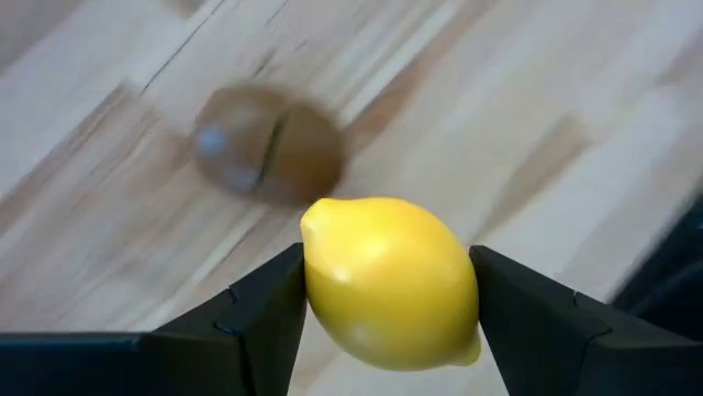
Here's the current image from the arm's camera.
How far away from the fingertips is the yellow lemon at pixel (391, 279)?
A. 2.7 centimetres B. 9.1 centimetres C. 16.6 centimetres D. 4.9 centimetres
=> A
